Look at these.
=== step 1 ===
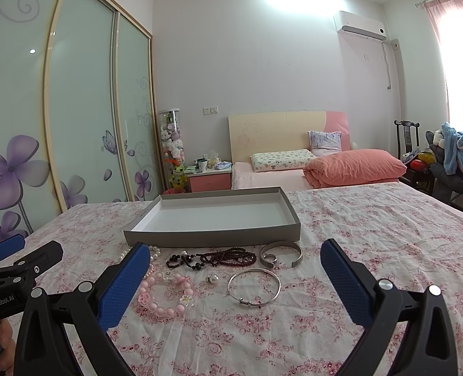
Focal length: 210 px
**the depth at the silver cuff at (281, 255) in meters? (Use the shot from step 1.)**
Roughly 0.31 m.

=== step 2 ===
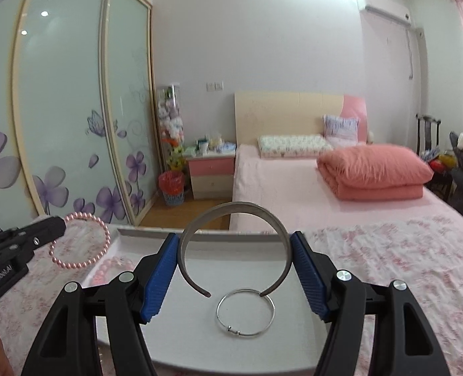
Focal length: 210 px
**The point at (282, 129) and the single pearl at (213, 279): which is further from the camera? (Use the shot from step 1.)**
The point at (282, 129).

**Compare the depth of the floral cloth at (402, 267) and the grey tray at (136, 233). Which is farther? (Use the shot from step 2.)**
The grey tray.

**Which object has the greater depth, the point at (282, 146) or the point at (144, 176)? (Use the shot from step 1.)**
The point at (282, 146).

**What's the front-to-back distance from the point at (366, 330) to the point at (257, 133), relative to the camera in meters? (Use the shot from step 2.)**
Roughly 1.91 m.

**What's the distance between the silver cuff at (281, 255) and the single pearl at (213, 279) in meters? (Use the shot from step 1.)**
Roughly 0.12 m.

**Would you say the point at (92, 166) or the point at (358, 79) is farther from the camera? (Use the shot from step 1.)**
The point at (358, 79).

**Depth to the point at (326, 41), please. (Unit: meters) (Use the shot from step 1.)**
Roughly 1.97 m.

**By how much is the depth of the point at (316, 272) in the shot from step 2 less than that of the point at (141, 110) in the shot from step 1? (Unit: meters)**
1.91 m.

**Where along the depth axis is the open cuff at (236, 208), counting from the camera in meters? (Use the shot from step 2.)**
Roughly 0.14 m.

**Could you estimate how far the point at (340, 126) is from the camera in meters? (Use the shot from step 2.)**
Roughly 1.84 m.

